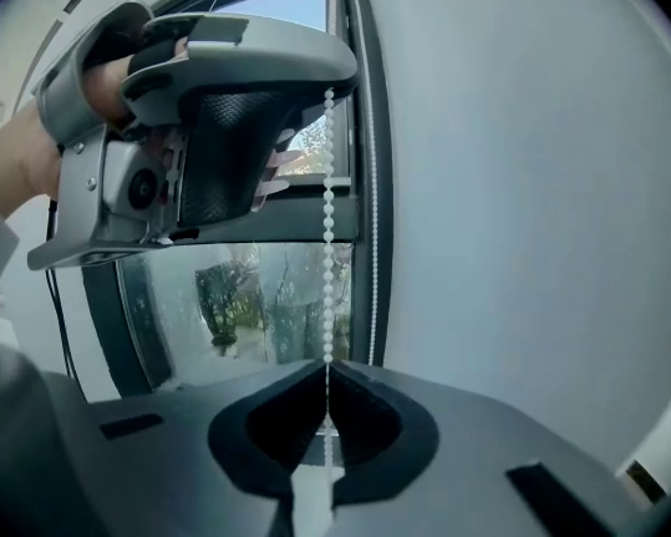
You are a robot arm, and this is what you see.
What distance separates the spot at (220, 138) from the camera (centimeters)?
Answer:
roughly 7.0 centimeters
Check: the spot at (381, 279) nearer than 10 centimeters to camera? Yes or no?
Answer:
no
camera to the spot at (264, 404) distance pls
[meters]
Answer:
roughly 0.059 meters
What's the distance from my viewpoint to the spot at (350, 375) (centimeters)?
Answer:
roughly 8.3 centimeters
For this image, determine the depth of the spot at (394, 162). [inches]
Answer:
roughly 8.1 inches
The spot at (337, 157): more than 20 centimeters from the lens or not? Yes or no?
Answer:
yes
